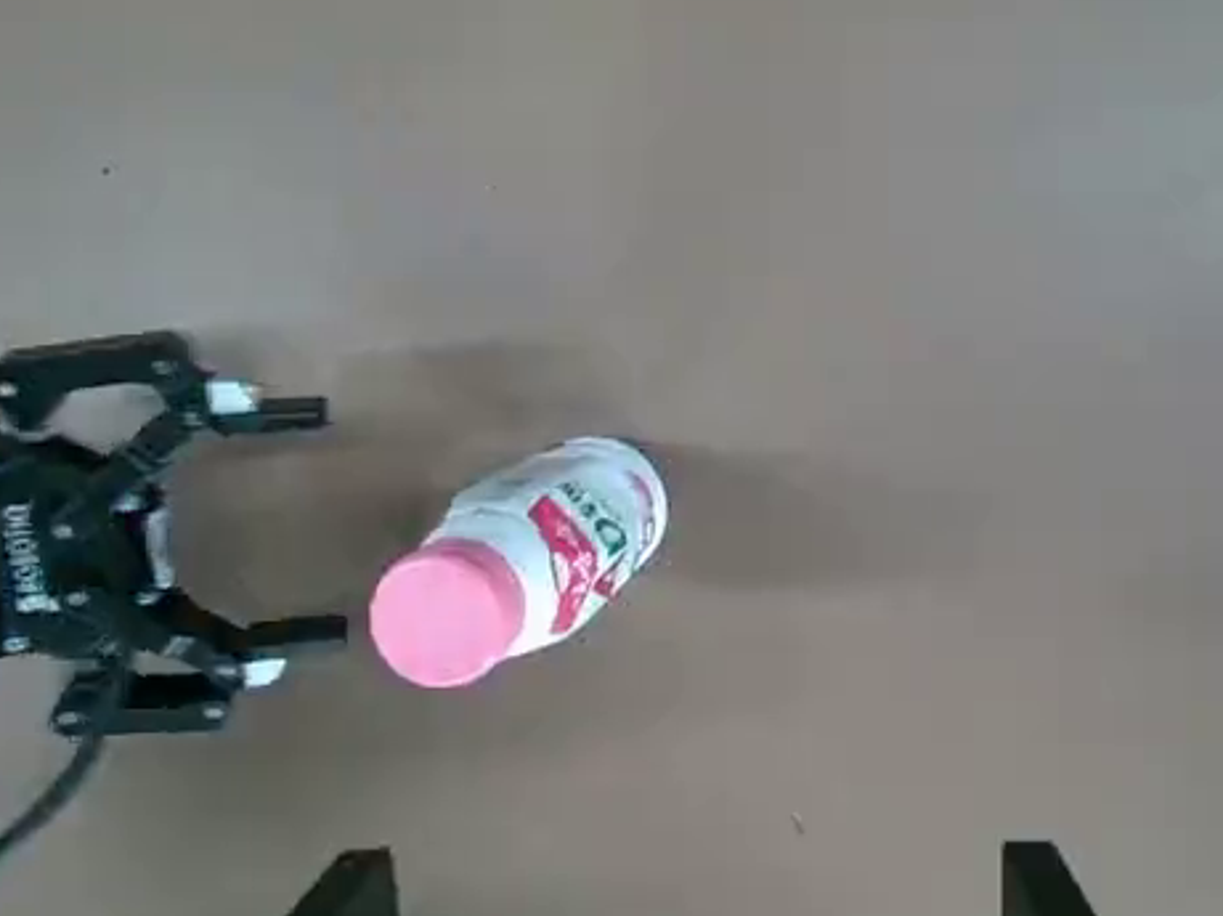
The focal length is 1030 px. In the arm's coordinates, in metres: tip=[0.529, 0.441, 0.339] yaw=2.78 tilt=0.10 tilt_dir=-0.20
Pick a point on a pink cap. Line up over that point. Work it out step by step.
Pink cap: at (444, 614)
Where the gripper would land: (816, 519)
Gap right in the picture ~ -0.093 m
Gap up in the picture ~ 0.005 m, ignoring height (the point only appears below the landing spot because of the viewpoint)
Picture right, in the arm's axes = (cos(yaw), sin(yaw)) = (cos(2.78), sin(2.78)) = (-0.935, 0.354)
Picture up, in the arm's axes = (-sin(yaw), cos(yaw)) = (-0.354, -0.935)
Move = gap right * picture right + gap up * picture up = -0.093 * (-0.935, 0.354) + 0.005 * (-0.354, -0.935) = (0.085, -0.038) m
New position = tip + move = (0.529, 0.441) + (0.085, -0.038) = (0.614, 0.403) m
Length of the move = sqrt(0.085**2 + (-0.038)**2) = 0.093 m
Lined up before the move (within 0.02 m)? 0.093 >= 0.02, so no
